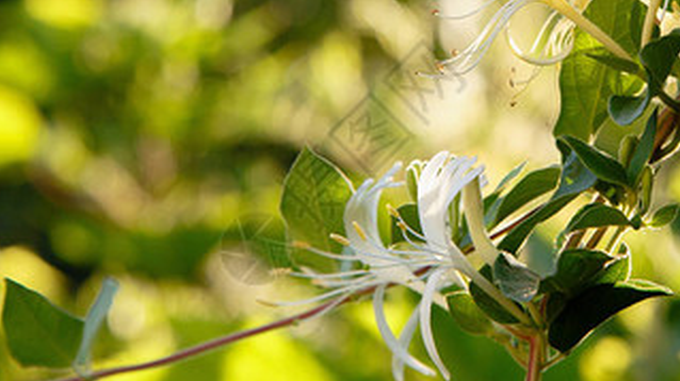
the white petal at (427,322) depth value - 30.2 centimetres.
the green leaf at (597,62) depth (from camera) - 32.0 centimetres.
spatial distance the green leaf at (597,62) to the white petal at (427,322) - 5.9 centimetres.
